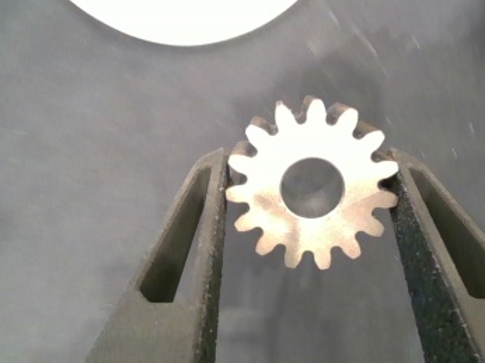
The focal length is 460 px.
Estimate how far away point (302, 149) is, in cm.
10.7
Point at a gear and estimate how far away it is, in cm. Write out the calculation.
Location: (311, 139)
Endpoints: (283, 244), (345, 107)
Span in the image = √((345 - 283)² + (244 - 107)²) = 150 px
True span ≈ 3.6 cm
Distance = focal length × true span / span in the image = 460 × 3.6 / 150 = 11.0 cm
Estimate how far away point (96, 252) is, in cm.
21.5
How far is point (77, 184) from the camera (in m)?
0.209
